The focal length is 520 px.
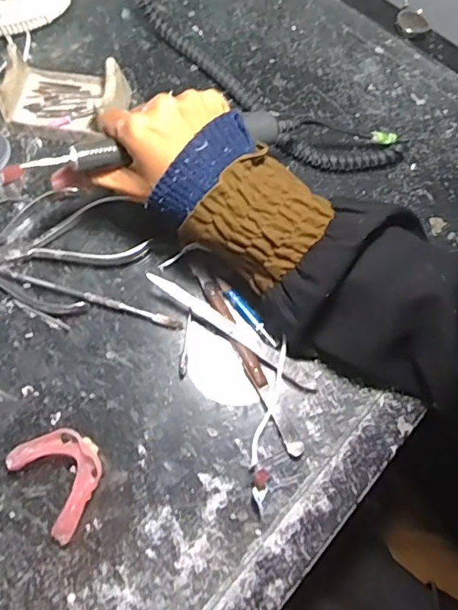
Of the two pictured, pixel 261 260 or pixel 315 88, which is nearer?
pixel 261 260

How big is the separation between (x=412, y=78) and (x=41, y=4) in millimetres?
336

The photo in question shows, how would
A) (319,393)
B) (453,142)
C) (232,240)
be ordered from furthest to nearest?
(453,142) → (319,393) → (232,240)

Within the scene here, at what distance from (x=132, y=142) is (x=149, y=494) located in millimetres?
223

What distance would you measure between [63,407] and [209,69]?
0.992 ft

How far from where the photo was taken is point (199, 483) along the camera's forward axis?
1.145ft

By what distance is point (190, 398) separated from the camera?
0.368m

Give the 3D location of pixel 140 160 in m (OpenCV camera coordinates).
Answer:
(-0.054, -0.089, 0.316)

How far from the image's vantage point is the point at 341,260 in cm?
31.6

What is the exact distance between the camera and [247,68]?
18.02 inches

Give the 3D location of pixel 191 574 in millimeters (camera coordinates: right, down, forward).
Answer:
(-23, 164, 331)

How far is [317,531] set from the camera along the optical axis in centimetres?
34.6

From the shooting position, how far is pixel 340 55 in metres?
0.467

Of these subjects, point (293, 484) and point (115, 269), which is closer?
point (293, 484)

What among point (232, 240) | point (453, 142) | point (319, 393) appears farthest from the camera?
point (453, 142)

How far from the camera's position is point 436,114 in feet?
1.474

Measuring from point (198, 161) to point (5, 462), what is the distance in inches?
8.96

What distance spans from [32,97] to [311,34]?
259mm

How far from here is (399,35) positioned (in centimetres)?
47.6

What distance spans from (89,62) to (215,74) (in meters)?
0.112

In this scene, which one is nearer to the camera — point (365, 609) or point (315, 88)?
point (365, 609)

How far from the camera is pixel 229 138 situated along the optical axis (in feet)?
1.069

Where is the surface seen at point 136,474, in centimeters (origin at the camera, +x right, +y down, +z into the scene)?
(-6.0, 11.0, 34.8)
